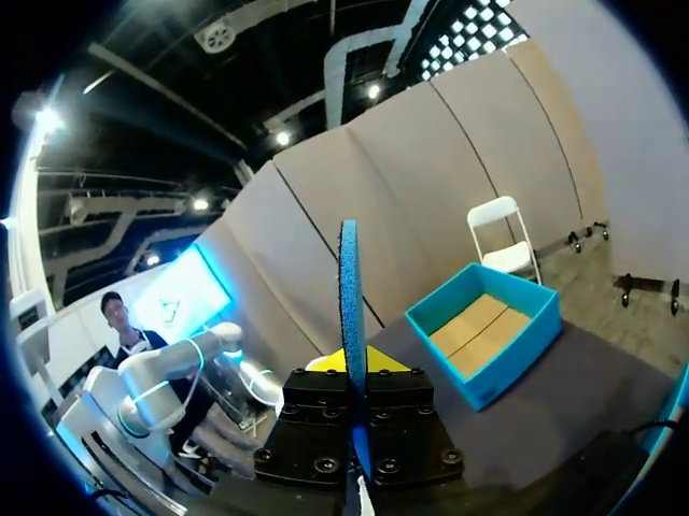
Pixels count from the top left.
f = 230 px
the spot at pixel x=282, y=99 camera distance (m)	3.9
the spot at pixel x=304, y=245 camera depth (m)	1.7
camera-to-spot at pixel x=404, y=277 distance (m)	1.8
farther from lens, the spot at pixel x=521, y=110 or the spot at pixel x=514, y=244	spot at pixel x=514, y=244
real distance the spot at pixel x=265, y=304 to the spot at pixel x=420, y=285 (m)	1.4
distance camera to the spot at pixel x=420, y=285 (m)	1.9
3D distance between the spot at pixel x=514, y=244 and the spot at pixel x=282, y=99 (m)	5.2
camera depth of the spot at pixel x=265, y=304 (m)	2.0
